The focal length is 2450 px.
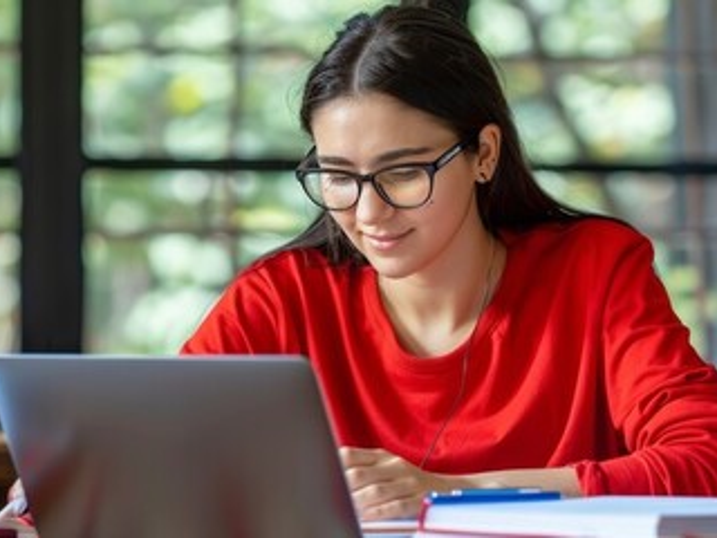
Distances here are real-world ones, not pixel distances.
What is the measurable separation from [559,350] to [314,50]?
1607 millimetres

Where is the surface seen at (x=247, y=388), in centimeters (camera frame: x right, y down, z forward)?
(-8, 9, 175)

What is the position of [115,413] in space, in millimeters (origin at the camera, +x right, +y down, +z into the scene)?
(-182, 108, 1827)

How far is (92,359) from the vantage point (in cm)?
181

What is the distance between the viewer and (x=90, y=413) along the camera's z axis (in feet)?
6.04

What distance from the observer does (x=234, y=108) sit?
4034 mm

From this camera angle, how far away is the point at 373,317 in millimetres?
2579

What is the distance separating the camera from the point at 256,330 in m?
2.58

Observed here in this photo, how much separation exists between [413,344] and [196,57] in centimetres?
152

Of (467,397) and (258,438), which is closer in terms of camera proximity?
(258,438)

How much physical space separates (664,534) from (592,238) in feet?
2.93

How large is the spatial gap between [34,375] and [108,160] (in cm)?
213

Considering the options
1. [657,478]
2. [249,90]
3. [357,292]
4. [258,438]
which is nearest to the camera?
[258,438]

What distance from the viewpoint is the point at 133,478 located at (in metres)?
1.86

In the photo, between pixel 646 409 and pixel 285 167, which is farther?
pixel 285 167

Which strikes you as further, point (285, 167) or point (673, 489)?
point (285, 167)

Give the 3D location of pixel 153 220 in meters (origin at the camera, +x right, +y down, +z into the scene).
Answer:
(-0.34, -0.08, 4.02)

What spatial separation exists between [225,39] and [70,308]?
1.67 feet

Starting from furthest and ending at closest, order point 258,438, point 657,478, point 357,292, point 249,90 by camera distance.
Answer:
1. point 249,90
2. point 357,292
3. point 657,478
4. point 258,438

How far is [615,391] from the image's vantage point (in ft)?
8.05

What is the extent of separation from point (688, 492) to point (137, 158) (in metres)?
1.92

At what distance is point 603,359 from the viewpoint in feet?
8.17

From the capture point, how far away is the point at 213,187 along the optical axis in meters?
4.05
